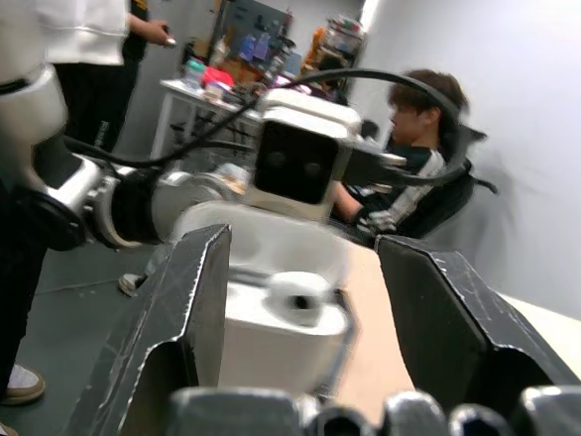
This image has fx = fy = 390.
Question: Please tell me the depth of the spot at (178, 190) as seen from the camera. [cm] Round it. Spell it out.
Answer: Twenty-eight centimetres.

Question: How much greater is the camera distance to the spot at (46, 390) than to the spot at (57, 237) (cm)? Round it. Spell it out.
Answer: Seventy-five centimetres.

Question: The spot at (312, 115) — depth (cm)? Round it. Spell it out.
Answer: Seventeen centimetres.

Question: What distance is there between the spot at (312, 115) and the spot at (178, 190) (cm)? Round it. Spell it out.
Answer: Fifteen centimetres.

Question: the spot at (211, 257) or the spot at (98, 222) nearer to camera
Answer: The spot at (211, 257).

